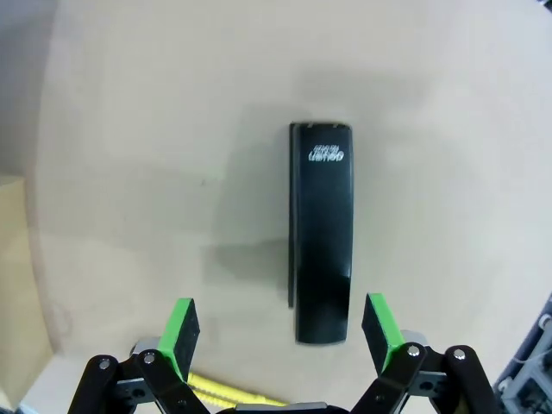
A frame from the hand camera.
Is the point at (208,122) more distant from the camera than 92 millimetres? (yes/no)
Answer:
Yes
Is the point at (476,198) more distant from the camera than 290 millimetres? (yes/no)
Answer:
No
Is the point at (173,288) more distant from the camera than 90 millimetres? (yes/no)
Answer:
Yes
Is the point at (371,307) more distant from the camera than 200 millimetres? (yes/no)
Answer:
No
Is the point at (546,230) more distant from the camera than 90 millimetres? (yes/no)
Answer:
Yes
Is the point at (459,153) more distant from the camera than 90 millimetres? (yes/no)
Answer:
Yes
